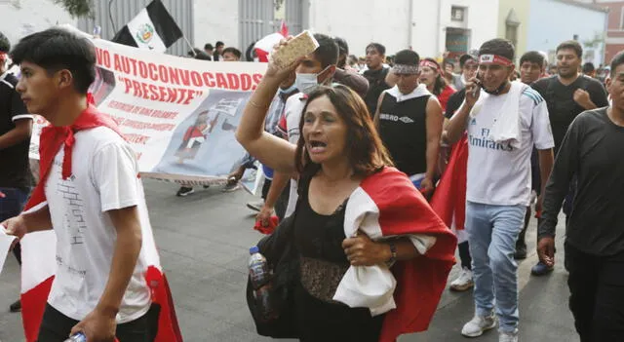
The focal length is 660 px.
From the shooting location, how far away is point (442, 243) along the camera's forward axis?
2.54m

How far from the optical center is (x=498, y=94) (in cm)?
438

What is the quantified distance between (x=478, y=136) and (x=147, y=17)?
5.71m

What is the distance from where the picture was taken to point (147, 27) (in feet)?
28.8

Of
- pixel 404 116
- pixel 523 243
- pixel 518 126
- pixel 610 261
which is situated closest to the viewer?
pixel 610 261

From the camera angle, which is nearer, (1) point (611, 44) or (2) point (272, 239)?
(2) point (272, 239)

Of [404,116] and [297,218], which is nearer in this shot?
[297,218]

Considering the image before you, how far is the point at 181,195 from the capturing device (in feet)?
29.6

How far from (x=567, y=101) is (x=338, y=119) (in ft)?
13.7

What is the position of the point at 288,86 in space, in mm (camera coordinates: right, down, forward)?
(-168, -596, 4645)

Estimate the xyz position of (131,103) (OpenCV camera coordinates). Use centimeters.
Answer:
(-174, -65, 637)

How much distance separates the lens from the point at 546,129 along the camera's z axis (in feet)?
14.0

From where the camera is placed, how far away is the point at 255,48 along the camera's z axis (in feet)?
20.2

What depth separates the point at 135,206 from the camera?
230 cm

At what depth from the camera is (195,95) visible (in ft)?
20.7

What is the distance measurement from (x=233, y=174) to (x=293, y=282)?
2869 mm

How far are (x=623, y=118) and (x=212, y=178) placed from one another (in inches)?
133

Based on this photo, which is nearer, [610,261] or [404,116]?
[610,261]

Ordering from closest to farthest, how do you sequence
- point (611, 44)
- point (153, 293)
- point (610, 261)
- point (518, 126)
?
point (153, 293) < point (610, 261) < point (518, 126) < point (611, 44)

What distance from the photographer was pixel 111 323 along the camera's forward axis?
89.7 inches

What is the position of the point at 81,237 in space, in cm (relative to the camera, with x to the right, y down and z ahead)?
(-83, 24, 238)

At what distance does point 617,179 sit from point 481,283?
5.08 ft

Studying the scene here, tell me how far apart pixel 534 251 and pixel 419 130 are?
2.25m
